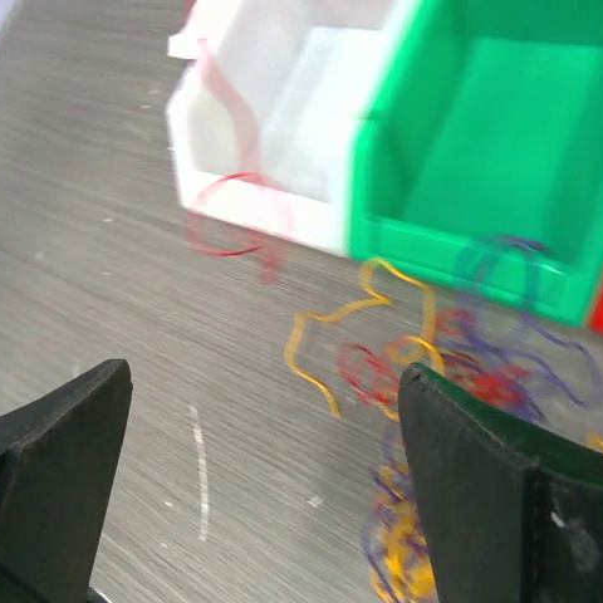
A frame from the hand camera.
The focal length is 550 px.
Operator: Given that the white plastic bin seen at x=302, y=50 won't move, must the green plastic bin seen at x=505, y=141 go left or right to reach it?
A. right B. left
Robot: B
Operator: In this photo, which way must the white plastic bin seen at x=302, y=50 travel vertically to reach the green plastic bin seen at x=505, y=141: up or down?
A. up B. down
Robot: B
